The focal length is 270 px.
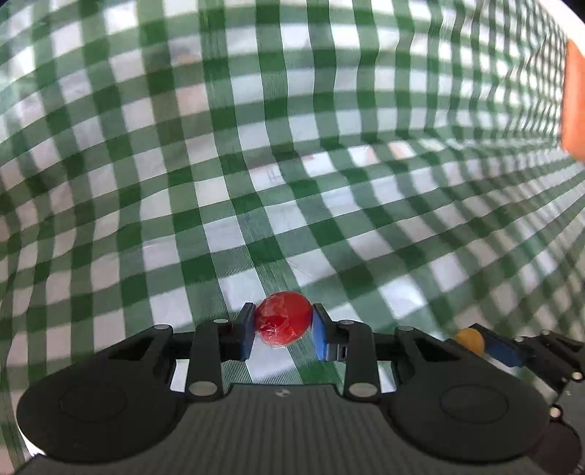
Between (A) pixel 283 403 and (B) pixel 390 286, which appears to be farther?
(B) pixel 390 286

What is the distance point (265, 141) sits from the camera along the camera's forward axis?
0.998 feet

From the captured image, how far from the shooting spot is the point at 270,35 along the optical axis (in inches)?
9.07

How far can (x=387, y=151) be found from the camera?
1.058 feet

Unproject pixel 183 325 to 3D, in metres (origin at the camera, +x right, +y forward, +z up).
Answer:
(-0.079, 0.194, -0.062)

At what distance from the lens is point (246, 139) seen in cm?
29.6

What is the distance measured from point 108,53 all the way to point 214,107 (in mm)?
138

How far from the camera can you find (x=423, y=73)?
30.0 centimetres

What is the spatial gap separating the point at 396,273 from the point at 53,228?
380mm

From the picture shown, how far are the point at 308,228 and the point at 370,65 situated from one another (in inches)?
9.14

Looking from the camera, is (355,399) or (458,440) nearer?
(458,440)

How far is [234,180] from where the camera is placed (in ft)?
0.932

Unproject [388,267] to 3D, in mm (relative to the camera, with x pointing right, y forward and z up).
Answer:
(92, 230, -20)

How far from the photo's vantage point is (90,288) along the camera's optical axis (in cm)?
20.5

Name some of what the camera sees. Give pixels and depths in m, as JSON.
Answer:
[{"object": "red fruit", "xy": [283, 323], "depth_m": 0.129}]

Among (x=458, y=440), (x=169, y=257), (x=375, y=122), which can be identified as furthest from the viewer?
(x=375, y=122)

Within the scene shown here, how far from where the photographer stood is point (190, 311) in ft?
0.659

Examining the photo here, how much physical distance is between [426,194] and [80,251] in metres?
0.392
